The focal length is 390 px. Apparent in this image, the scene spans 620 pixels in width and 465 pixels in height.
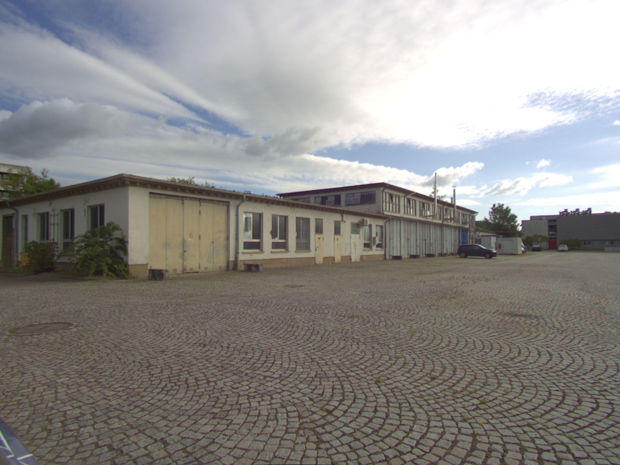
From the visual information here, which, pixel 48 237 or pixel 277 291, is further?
pixel 48 237

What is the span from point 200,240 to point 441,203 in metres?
41.8

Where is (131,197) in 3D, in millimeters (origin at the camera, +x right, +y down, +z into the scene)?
(-7577, -1456, 16264)

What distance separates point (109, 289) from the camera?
12627 millimetres

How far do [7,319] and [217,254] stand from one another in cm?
1285

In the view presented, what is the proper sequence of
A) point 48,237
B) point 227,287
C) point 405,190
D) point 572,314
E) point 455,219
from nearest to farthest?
point 572,314
point 227,287
point 48,237
point 405,190
point 455,219

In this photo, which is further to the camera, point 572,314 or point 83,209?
point 83,209

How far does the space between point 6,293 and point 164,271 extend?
517cm

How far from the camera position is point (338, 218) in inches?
1198

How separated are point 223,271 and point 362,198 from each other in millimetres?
21526

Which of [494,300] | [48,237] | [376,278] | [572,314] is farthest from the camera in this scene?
[48,237]

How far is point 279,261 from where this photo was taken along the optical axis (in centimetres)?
2426

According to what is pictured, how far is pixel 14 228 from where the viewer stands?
76.5 feet

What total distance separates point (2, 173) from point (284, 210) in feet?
226

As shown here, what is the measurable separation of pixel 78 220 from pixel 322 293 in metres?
14.0

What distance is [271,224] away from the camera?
23.7 m

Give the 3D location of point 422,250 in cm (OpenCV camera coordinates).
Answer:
(1375, 218, 4776)

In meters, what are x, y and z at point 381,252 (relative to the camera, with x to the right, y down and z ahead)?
(6.77, 1.79, 36.79)

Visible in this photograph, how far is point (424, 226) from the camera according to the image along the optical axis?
48.7 meters

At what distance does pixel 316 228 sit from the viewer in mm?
29461

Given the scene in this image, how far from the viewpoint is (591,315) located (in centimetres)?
767

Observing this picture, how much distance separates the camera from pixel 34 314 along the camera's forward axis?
8.07m

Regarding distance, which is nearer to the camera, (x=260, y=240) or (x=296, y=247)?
(x=260, y=240)
